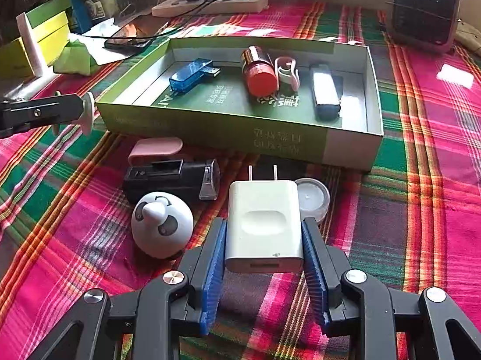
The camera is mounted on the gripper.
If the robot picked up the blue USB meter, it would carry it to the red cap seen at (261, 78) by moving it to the right in the frame.
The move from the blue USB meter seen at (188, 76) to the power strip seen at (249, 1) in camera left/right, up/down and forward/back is 2 in right, 9 in up and 8 in forward.
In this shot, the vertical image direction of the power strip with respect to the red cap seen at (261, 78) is up.
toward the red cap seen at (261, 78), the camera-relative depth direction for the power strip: closer
